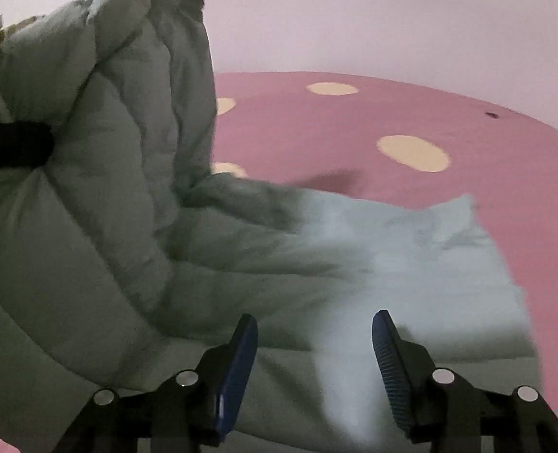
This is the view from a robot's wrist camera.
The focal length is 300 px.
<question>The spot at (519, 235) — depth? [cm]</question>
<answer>The depth is 22.0 centimeters.</answer>
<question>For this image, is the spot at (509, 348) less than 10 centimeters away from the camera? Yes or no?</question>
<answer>No.</answer>
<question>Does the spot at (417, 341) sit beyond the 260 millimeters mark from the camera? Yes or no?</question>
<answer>No.</answer>
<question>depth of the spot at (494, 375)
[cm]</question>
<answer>Estimated at 11.8 centimeters.</answer>
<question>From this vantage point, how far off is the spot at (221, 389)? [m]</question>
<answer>Its depth is about 0.068 meters.</answer>
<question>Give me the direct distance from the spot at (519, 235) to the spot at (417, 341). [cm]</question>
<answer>approx 18.2 centimeters</answer>
